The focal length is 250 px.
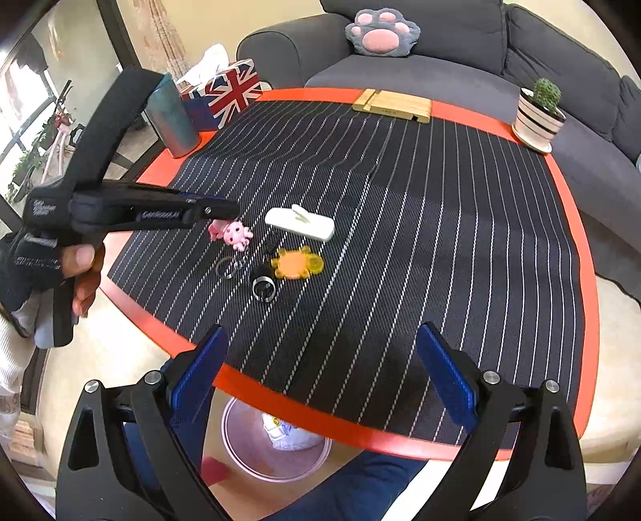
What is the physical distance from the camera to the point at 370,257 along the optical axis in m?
0.22

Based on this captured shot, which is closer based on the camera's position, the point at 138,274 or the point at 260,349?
the point at 260,349

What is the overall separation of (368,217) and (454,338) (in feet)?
0.45

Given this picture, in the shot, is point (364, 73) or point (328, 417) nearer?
point (328, 417)

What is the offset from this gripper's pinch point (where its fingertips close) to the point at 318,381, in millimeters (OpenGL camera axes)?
(-3, -54, -39)

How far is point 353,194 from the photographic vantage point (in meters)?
0.25

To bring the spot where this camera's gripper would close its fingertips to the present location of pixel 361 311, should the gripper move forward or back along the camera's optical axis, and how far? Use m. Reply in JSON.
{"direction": "forward", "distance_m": 0.063}

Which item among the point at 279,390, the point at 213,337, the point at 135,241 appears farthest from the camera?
the point at 135,241

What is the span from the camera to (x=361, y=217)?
9.32 inches

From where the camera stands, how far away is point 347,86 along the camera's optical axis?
20.69 inches

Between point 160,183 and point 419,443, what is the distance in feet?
1.56

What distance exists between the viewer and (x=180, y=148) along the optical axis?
13.91 inches

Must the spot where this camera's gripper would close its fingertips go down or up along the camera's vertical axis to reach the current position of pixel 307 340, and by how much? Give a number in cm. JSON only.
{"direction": "down", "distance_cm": 2.6}

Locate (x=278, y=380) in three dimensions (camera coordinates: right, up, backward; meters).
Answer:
(-0.032, -0.092, -0.171)

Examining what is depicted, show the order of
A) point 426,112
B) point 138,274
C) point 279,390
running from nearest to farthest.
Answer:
point 279,390 < point 138,274 < point 426,112

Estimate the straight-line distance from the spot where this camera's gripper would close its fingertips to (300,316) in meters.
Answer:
0.07

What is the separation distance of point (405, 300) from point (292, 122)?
12.86 inches

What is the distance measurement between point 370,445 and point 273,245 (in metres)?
0.19

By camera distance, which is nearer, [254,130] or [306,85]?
[254,130]

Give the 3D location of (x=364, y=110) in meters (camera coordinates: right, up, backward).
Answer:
(0.072, 0.246, -0.349)

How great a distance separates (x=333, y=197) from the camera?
0.25 metres

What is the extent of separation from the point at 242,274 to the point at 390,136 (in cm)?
26.7

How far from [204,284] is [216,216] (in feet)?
0.24

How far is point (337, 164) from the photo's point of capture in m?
0.28

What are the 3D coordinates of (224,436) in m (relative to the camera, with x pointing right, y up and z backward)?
(-0.183, -0.337, -0.358)

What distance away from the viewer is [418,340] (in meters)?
0.11

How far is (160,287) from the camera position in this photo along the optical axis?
0.23 metres
